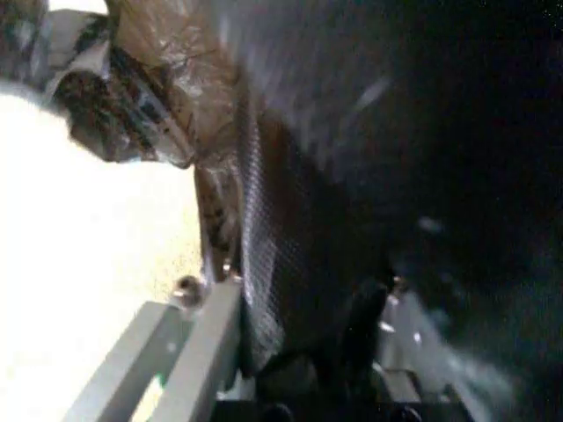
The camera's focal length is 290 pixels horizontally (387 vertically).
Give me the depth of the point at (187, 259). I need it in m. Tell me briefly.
0.321m or so.
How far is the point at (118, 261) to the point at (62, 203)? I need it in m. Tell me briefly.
Roughly 0.075m in a straight line.
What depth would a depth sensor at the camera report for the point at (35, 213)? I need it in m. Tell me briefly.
0.292m or so.
